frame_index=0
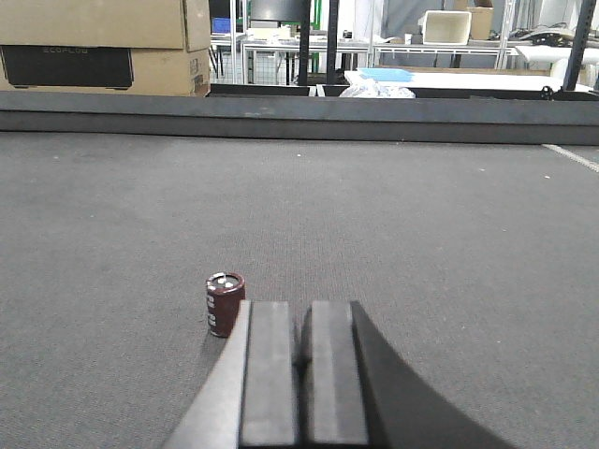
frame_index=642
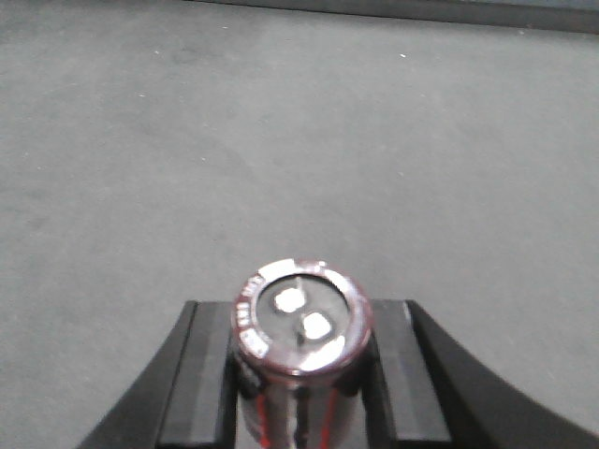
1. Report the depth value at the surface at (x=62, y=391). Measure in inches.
16.7 inches
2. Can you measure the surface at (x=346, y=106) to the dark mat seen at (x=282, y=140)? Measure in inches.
4.9 inches
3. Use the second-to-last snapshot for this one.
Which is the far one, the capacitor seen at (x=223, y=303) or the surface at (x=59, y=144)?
The surface at (x=59, y=144)
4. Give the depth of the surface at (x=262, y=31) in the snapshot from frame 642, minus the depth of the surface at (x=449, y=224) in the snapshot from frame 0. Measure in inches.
10.3 inches
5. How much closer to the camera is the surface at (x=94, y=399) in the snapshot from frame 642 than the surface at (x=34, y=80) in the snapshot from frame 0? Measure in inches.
18.6 inches
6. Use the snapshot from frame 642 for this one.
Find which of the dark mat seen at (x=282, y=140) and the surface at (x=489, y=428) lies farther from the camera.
The dark mat seen at (x=282, y=140)
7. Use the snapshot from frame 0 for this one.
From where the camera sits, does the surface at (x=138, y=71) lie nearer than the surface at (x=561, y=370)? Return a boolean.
False
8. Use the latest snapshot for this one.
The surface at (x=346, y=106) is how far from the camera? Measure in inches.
27.7 inches
